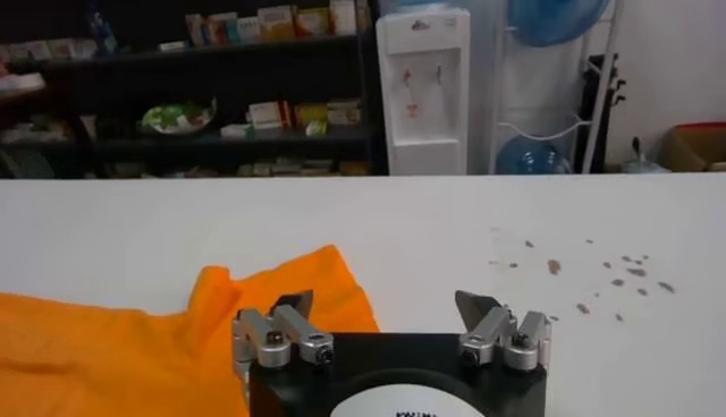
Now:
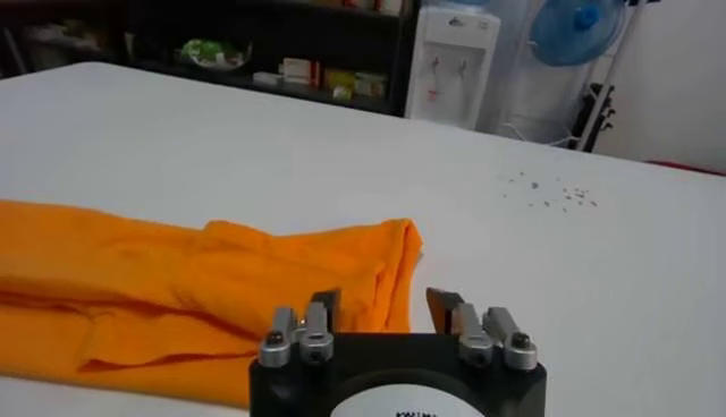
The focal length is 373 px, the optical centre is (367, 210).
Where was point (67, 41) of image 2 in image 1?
[32, 138]
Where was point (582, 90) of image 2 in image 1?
[581, 65]
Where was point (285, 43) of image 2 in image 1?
[247, 88]
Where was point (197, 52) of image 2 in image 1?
[159, 120]
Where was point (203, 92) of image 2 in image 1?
[86, 198]
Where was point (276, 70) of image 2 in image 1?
[244, 120]
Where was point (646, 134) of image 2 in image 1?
[666, 97]
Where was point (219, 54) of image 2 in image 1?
[180, 118]
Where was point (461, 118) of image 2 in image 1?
[449, 128]
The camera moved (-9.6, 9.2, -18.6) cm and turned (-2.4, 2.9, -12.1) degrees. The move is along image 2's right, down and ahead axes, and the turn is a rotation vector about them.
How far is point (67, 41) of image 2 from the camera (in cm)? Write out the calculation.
Match in image 1: (32, 138)
Lens distortion: small
Corrected for the turn = (32, 138) rotated by (2.4, -2.9, 12.1) degrees = (18, 43)
Parallax in x = 18 − 67 = -49 px
Pixels from centre = 18 − 367 = -349 px
Depth = (focal length × move right − pixels from centre × move ahead) / parallax = (373 × (-9.6) − (-349) × (-18.6)) / (-49) = (-3580.8 − 6491.4) / (-49) = -10072.2 / (-49) = 205.6 cm
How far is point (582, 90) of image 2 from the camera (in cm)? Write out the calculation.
Match in image 1: (581, 65)
Lens distortion: small
Corrected for the turn = (581, 65) rotated by (2.4, -2.9, 12.1) degrees = (586, 97)
Parallax in y = 97 − 90 = 7 px, too small to triangulate
Depth by eye ≈ 166.3 cm
